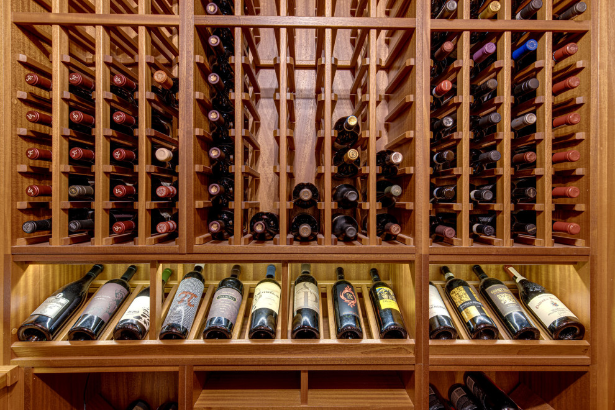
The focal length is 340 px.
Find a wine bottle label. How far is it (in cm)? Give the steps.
Position in the image: (185, 303)
Endpoints: (176, 323), (196, 278)
Apparent size = sqrt((196 - 176)^2 + (323 - 278)^2) = 49 px
True size: about 12.7 cm
Distance from the camera = focal length * true size / apparent size = 340 * 12.7 / 49 = 88.1 cm
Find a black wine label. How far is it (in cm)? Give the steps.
Position in the image: (467, 302)
Endpoints: (455, 288), (478, 315)
Apparent size = sqrt((478 - 455)^2 + (315 - 288)^2) = 35 px
True size: about 9.3 cm
Distance from the camera = focal length * true size / apparent size = 340 * 9.3 / 35 = 90.3 cm
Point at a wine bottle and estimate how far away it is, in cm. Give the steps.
Position in the image: (57, 309)
Endpoints: (22, 341), (104, 266)
Apparent size = sqrt((104 - 22)^2 + (341 - 266)^2) = 111 px
True size: about 28.1 cm
Distance from the camera = focal length * true size / apparent size = 340 * 28.1 / 111 = 86.1 cm
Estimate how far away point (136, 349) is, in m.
0.823
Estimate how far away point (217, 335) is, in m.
0.837
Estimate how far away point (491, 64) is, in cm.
83.6
